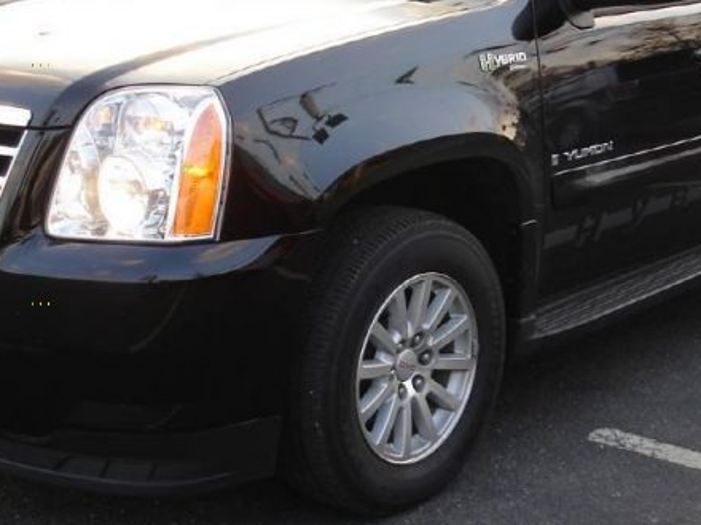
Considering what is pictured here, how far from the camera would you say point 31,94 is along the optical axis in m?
3.25

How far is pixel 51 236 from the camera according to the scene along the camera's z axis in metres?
3.17

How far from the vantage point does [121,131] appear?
322 centimetres

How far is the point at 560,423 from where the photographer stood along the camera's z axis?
4.45 m

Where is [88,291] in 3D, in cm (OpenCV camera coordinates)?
(-60, 7, 311)

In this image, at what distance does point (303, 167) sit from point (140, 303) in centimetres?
52

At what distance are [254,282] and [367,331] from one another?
0.40 metres

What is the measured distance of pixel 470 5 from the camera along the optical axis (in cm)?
391

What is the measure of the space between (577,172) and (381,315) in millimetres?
914

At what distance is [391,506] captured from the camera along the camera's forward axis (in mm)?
3667

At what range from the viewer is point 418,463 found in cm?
373

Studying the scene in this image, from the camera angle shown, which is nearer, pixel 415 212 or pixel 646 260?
pixel 415 212

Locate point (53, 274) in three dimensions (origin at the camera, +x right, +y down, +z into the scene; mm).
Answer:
(-683, 27, 3121)

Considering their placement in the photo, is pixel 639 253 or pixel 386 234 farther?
pixel 639 253

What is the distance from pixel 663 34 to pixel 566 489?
5.06 feet

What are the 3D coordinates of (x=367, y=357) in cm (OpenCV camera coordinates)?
(4, 25, 357)

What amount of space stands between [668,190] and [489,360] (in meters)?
1.07

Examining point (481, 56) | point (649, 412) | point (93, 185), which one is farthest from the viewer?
point (649, 412)

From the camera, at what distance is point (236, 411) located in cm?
329

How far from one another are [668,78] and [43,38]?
6.71 feet

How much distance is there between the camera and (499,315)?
3899 millimetres

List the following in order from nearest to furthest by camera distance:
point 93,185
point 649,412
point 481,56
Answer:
point 93,185
point 481,56
point 649,412

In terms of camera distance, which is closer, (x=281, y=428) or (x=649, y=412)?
(x=281, y=428)
